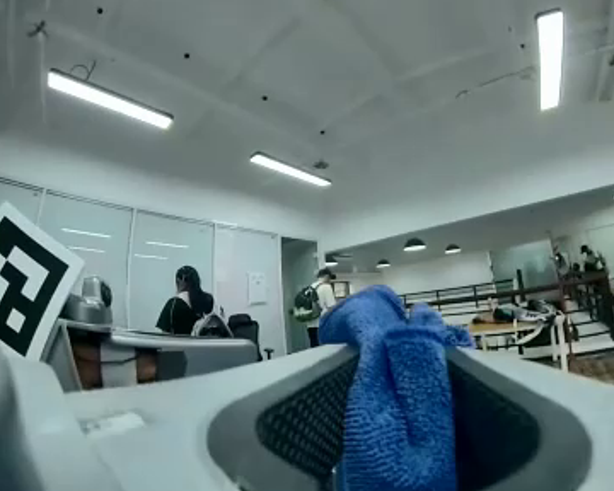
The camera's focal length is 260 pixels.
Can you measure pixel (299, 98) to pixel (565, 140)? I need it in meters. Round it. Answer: 3.7 metres.
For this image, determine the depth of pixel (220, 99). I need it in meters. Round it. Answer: 3.0 metres.
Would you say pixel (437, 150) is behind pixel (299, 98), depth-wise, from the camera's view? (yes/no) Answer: Yes.
